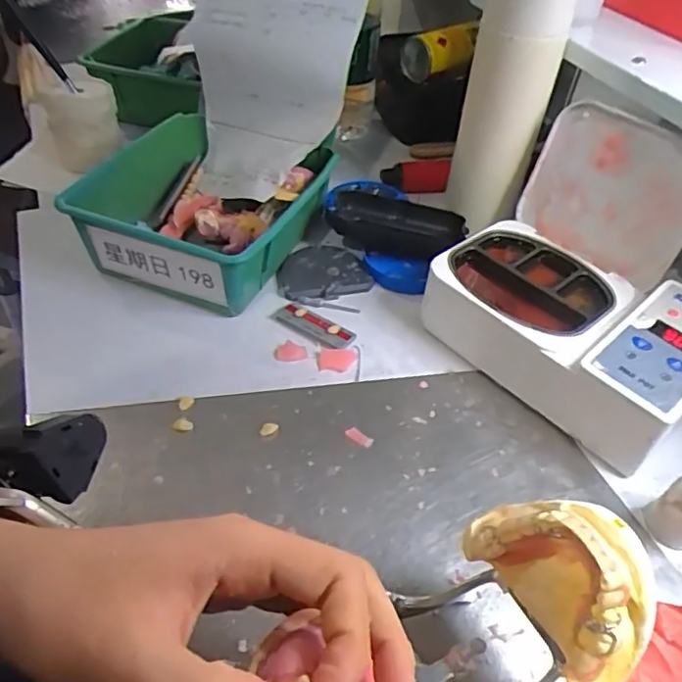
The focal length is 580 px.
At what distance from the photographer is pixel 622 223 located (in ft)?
1.44

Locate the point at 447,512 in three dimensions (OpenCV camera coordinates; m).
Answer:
(0.062, 0.100, 0.339)

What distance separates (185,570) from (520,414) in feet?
0.89

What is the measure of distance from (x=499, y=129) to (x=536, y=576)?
369 millimetres

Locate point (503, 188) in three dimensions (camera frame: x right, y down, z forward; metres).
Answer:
(0.142, -0.134, 0.511)

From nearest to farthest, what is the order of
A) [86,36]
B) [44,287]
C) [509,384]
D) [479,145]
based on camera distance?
1. [509,384]
2. [44,287]
3. [479,145]
4. [86,36]

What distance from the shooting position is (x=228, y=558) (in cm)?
19.0

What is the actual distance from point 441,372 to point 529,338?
0.227ft

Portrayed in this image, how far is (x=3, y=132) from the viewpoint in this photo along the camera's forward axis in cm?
94.2

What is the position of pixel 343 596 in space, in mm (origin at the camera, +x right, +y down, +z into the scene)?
(1, 82, 187)

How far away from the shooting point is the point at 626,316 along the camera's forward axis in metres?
0.39

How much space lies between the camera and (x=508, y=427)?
38.7cm

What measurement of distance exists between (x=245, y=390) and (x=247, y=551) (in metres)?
0.21

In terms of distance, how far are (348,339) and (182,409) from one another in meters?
0.13

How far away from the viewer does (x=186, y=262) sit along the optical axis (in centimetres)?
40.7

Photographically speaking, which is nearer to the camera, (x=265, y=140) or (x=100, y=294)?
(x=100, y=294)

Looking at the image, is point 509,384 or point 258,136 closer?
point 509,384

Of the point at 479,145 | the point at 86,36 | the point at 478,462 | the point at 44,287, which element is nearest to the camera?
the point at 478,462

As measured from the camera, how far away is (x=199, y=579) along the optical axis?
0.608 feet

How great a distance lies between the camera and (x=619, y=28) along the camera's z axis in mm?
454

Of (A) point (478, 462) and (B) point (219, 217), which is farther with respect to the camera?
(B) point (219, 217)

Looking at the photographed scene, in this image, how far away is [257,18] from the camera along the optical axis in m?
0.45

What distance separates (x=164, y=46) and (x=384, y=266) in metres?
0.34
